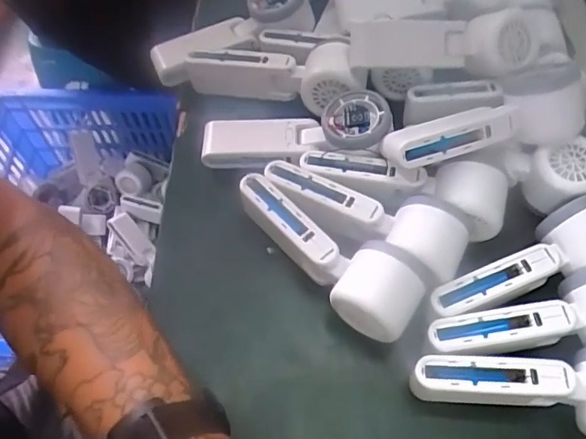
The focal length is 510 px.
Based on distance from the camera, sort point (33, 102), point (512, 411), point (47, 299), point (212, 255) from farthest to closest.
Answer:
point (33, 102) > point (212, 255) > point (512, 411) > point (47, 299)

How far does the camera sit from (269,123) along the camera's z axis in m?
0.449

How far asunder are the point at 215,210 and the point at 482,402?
0.258 m

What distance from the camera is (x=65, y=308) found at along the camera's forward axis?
31.5 centimetres

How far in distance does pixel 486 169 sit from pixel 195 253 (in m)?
0.252

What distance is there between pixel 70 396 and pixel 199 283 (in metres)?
0.155

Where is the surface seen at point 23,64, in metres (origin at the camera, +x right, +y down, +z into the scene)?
(-0.666, -0.384, 1.281)

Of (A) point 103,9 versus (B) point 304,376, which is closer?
(B) point 304,376

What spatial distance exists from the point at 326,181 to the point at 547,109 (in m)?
0.184

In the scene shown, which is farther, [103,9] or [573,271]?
[103,9]

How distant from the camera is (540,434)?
35.7 centimetres

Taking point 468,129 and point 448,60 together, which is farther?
point 448,60

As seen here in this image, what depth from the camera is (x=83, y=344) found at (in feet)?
1.003

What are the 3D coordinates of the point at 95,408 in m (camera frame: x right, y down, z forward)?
(-0.108, 0.104, 0.290)

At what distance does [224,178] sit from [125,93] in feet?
1.576

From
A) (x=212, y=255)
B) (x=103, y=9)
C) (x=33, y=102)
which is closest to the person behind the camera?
(x=212, y=255)

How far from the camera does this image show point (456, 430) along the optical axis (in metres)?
0.360

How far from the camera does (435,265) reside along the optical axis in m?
0.406

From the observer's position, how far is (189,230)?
17.92 inches

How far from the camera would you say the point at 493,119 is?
1.284 feet

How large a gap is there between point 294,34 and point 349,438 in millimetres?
346

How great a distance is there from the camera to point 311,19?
0.470 metres

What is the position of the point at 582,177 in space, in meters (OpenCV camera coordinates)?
(0.227, -0.033, 0.394)
